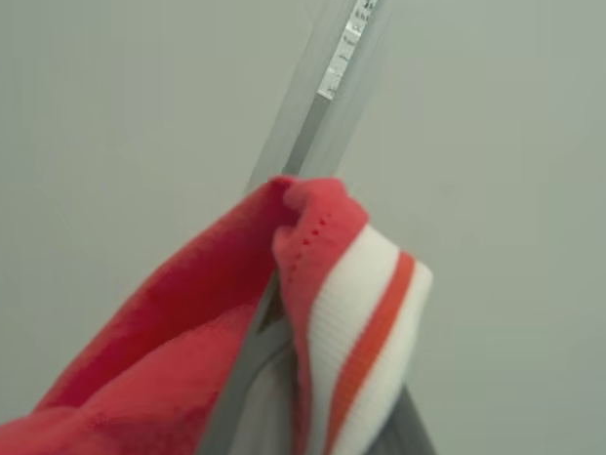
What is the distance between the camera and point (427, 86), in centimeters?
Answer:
About 58.3 cm.
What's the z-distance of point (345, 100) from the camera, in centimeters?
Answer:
Roughly 55.6 cm.
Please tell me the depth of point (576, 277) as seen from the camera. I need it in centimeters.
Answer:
Roughly 72.9 cm.
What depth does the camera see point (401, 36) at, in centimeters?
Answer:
I'd say 55.9 cm.
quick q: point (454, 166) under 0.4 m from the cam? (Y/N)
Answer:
N
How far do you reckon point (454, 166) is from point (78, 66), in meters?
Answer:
The distance is about 0.453 m.
